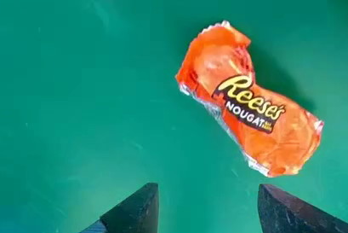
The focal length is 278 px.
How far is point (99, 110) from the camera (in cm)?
15.2
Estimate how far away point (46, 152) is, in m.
0.180
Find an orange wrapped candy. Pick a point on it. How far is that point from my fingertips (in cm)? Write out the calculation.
Where the fingertips would meet: at (215, 199), depth ≈ 10.9 cm
Orange wrapped candy: at (249, 112), depth ≈ 11.2 cm
Ahead = object depth − fingertip depth = 11.2 − 10.9 = 0.3 cm
Right of the fingertips ≈ 1.4 cm
Down from the fingertips ≈ -3.5 cm
Total distance = √(ahead² + right² + down²) = √(0.3² + 1.4² + (-3.5)²) = 3.8 cm
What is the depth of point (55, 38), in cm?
12.8
